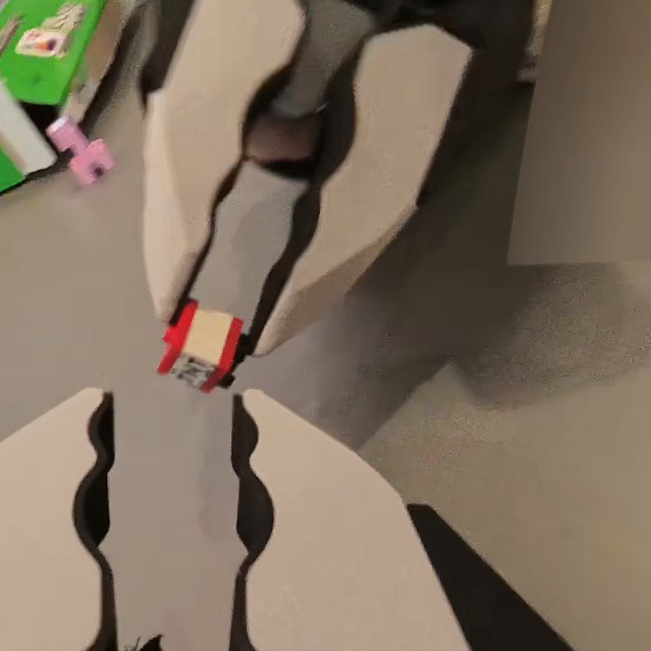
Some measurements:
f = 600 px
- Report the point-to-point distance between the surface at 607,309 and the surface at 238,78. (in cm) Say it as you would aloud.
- twelve centimetres
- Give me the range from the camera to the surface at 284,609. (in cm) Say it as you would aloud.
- seven centimetres
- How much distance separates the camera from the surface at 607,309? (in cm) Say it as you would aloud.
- twenty centimetres
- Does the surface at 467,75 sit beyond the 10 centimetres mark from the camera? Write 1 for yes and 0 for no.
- 1
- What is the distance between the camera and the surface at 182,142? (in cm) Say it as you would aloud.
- fifteen centimetres
